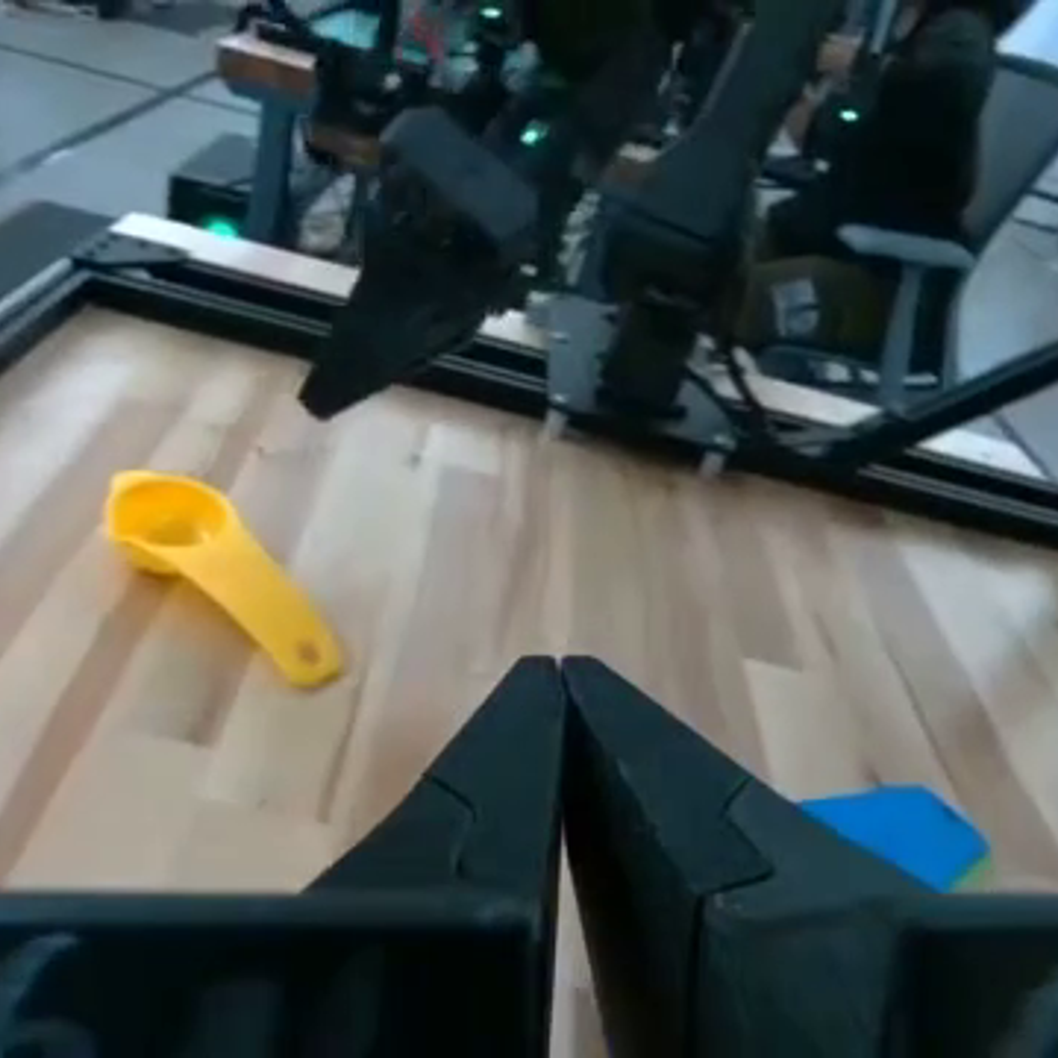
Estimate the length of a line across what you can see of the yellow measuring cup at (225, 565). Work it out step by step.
Actual size ≈ 12.8 cm
Endpoints: (112, 480), (338, 650)
Size in the image = √((338 - 112)² + (650 - 480)²) = 283 px
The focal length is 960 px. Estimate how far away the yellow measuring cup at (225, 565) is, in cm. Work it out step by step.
Depth = focal length × actual size / size in the image = 960 × 12.8 / 283 = 43.4 cm
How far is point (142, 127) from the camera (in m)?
3.85
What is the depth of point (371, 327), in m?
0.37
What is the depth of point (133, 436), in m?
0.50
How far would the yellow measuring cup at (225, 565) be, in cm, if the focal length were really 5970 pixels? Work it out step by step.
Depth = focal length × actual size / size in the image = 5970 × 12.8 / 283 = 270.0 cm
